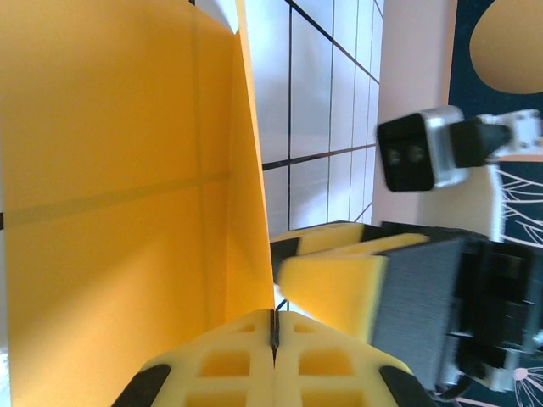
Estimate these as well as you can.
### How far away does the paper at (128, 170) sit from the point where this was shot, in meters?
~0.108 meters

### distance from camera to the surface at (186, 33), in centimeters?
~12.6 centimeters

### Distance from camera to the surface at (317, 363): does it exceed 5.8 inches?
no

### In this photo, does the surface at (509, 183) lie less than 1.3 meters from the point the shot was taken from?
yes

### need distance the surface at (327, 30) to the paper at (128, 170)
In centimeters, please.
~24.0 centimeters

